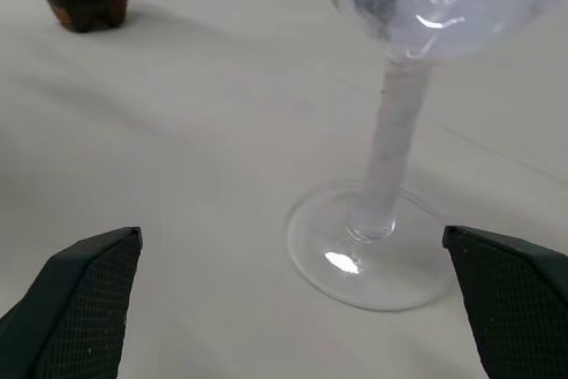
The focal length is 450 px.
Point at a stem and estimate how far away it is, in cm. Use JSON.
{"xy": [408, 76], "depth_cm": 12.9}
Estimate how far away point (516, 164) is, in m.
0.232
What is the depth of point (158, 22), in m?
0.365
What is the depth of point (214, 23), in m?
0.364
